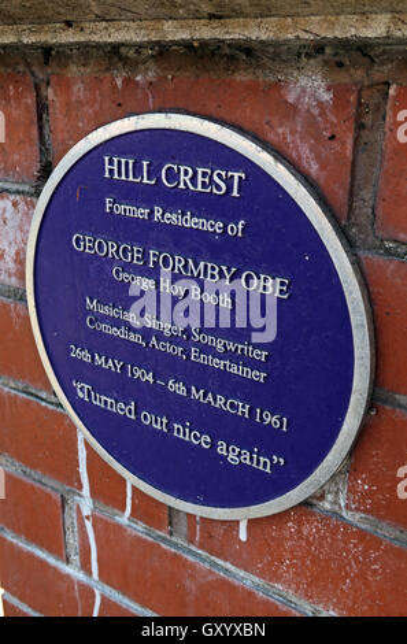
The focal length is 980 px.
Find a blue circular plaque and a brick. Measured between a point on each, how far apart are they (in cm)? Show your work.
Blue circular plaque: at (198, 315), depth ~ 65.8 cm
Brick: at (230, 103), depth ~ 61.1 cm
Difference in the image plane ~ 13.4 cm
Depth difference = 65.8 - 61.1 = 4.7 cm
Distance = sqrt(difference in the image plane**2 + depth difference**2) = sqrt(13.4**2 + 4.7**2) = 14.2 cm
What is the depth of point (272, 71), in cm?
59.3
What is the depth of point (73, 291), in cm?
72.4
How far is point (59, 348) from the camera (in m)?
0.75
